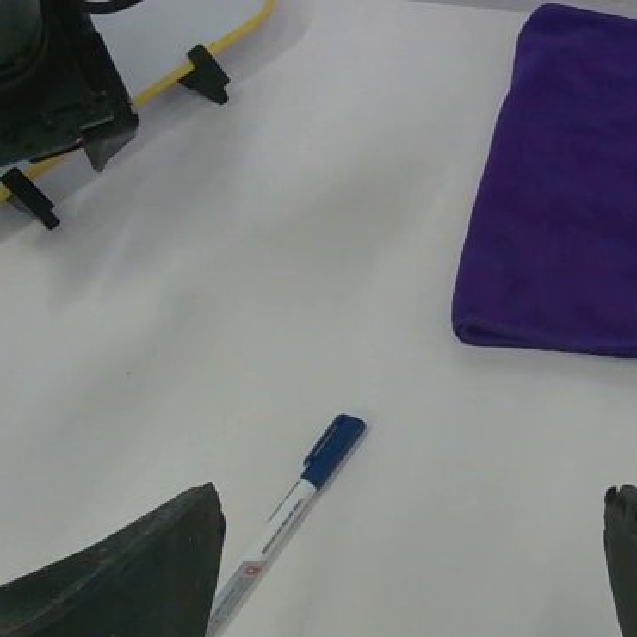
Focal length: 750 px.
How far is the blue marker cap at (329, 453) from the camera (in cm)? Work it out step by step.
Actual span ≈ 3.7 cm
Edge pixels: (308, 481), (355, 419)
Apparent span = √((355 - 308)² + (481 - 419)²) = 78 px
Distance = focal length × actual span / apparent span = 750 × 3.7 / 78 = 35.6 cm
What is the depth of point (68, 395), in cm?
39.4
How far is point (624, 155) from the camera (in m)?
0.445
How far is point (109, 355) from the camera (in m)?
0.407
